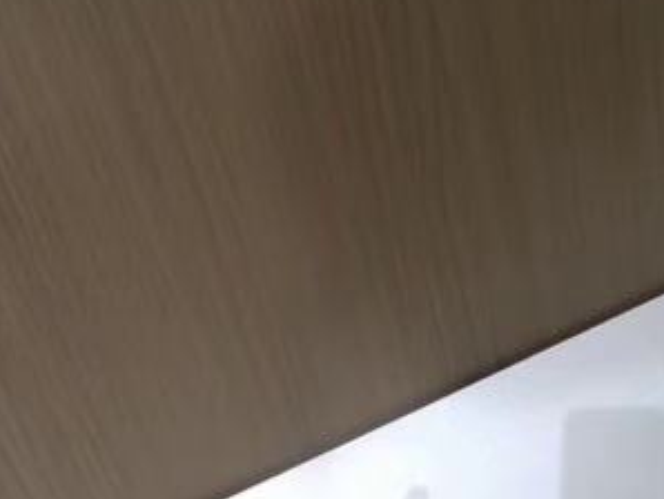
Work out which of pixel x=221, y=65 and pixel x=651, y=183 is closer to the camera. Answer in JSON. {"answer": "pixel x=221, y=65"}
At what distance from the camera does pixel x=393, y=152 appear? Use cm. Answer in JSON. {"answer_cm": 39}
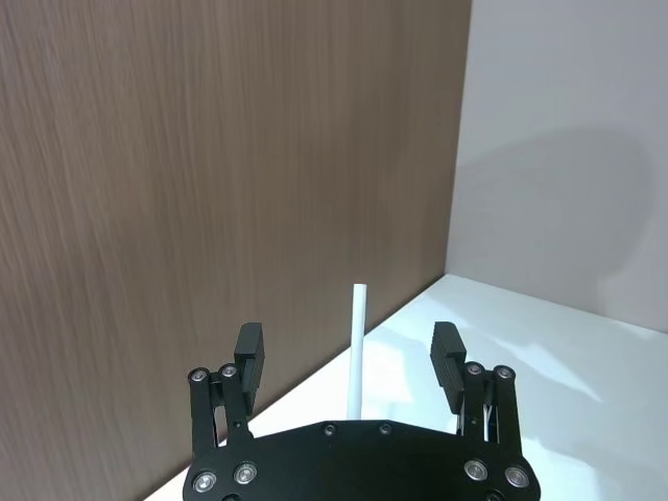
Work out which of pixel x=98, y=405 and pixel x=652, y=148 is closer to the camera. Answer in JSON. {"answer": "pixel x=98, y=405"}
At what distance from the camera does pixel x=371, y=163 appear? Use cm. Answer in JSON. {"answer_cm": 47}
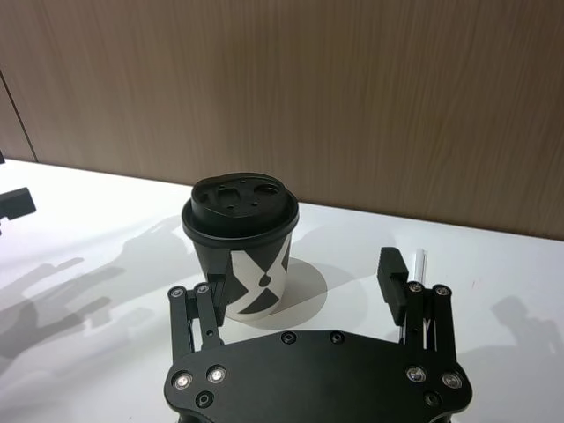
Work out which of pixel x=524, y=39 and pixel x=228, y=138 is closer to the camera. Answer in JSON. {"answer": "pixel x=524, y=39"}
At what distance from the camera does pixel x=489, y=117 appear? Use cm. Answer in JSON. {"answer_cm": 34}
